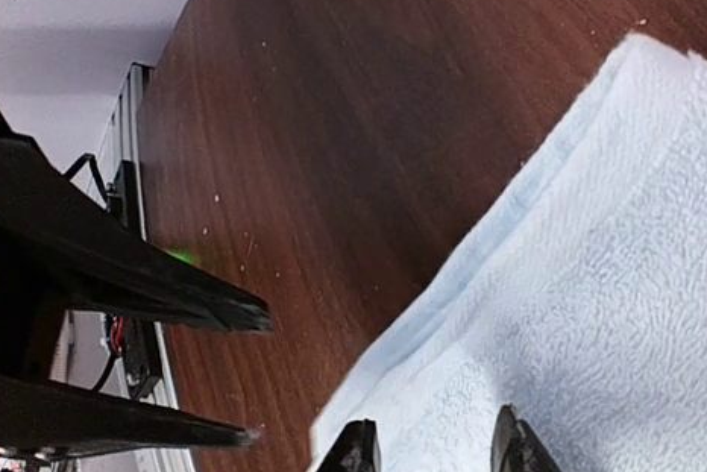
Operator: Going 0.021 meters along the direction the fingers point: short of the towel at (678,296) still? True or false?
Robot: False
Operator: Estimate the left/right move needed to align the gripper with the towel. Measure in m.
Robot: 0.047 to the right
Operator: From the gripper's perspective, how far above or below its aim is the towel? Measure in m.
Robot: 0.028 up
